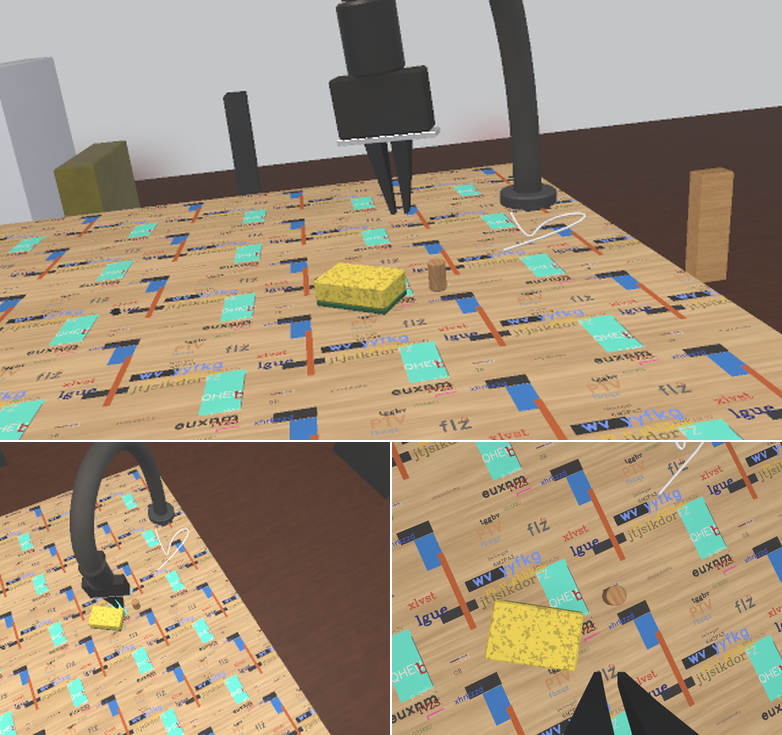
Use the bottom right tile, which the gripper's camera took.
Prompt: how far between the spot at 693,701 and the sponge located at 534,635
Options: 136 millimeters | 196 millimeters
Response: 196 millimeters

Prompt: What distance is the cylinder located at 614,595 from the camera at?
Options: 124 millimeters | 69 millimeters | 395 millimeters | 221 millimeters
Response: 221 millimeters

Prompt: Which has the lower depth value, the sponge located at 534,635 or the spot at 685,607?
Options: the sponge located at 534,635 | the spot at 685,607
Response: the sponge located at 534,635

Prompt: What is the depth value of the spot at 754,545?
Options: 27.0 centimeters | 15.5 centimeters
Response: 27.0 centimeters

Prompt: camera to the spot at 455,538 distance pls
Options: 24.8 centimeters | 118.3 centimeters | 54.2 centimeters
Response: 24.8 centimeters

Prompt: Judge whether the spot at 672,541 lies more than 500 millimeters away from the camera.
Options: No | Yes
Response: No

